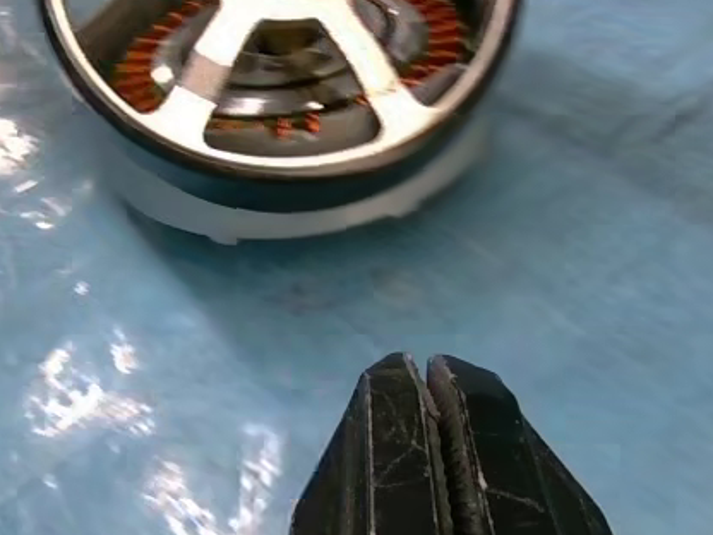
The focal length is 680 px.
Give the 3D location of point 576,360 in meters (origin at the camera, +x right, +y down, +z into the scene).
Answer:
(0.038, 0.016, 0.117)

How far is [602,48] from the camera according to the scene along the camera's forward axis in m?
0.19

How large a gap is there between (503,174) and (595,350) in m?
0.05

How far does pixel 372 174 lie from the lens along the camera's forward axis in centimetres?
11.9

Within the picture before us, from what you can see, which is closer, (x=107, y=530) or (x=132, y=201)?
(x=107, y=530)

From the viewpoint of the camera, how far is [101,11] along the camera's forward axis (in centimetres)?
13.5

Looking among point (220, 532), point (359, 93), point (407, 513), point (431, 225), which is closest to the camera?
point (407, 513)

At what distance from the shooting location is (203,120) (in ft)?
0.40

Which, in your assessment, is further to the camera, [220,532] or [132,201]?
[132,201]

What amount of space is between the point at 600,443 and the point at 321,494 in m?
0.06

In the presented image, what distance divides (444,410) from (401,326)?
0.05m

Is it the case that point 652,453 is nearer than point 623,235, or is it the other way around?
point 652,453

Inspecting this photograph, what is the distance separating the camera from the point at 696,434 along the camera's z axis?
4.13 inches

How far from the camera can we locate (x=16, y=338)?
140 mm

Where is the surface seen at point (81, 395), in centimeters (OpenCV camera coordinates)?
(-5.2, 2.4, 12.5)

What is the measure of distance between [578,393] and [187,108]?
8.3 centimetres

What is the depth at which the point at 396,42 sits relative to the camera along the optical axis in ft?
0.43

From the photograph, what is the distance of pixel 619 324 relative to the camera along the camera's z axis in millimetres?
122

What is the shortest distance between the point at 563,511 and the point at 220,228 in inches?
3.51

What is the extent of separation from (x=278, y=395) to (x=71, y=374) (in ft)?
0.14

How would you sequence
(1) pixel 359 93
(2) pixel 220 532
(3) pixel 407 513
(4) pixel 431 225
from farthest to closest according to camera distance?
(4) pixel 431 225
(1) pixel 359 93
(2) pixel 220 532
(3) pixel 407 513

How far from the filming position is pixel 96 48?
133 millimetres

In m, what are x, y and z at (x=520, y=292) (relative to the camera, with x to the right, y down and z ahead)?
(0.031, 0.005, 0.130)
